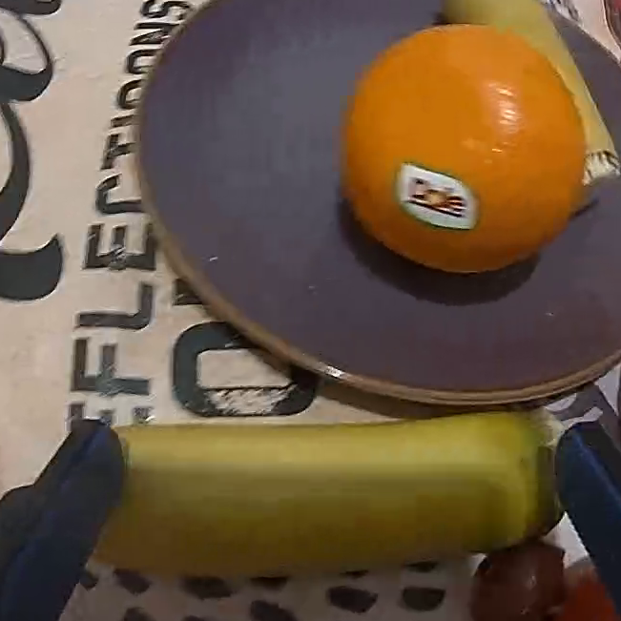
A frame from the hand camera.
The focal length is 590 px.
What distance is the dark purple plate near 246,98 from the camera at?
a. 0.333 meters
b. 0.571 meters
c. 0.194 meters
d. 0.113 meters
c
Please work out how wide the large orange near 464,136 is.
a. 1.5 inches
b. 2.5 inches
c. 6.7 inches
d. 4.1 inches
b
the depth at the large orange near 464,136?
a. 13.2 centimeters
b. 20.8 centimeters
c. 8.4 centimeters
a
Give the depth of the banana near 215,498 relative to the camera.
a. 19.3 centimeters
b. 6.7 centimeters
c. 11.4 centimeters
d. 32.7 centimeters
c
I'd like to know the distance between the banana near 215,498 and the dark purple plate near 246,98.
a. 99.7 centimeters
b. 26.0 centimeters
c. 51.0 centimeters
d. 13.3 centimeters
d
